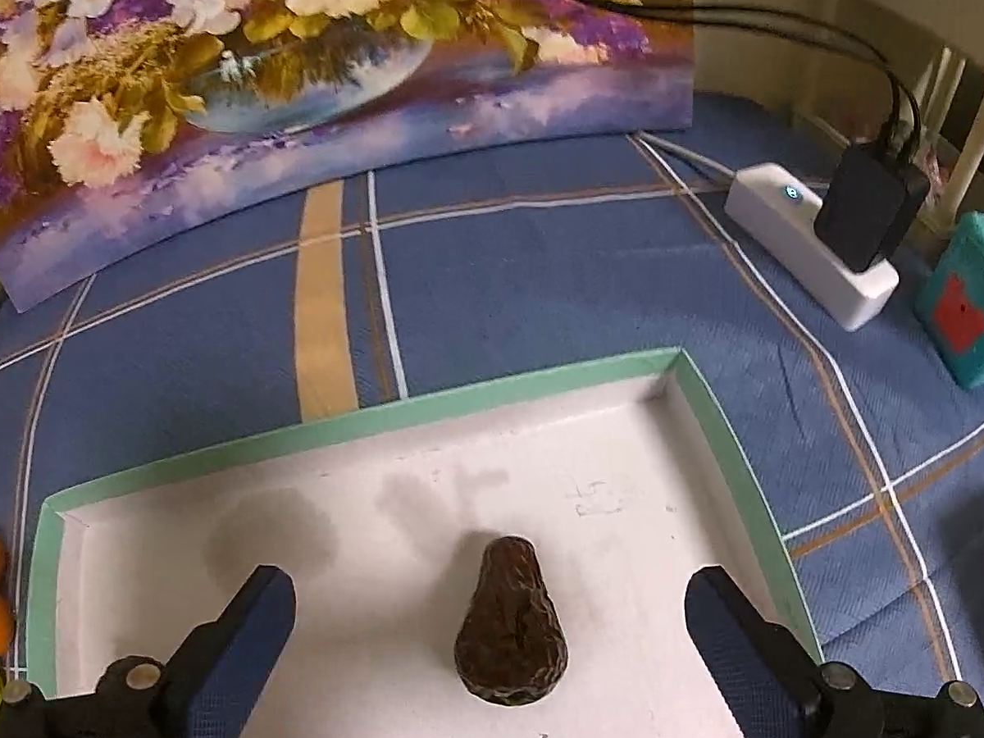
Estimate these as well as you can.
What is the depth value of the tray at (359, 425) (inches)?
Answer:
7.1
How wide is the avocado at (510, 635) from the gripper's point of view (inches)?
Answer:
1.2
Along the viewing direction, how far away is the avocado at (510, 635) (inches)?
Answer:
5.3
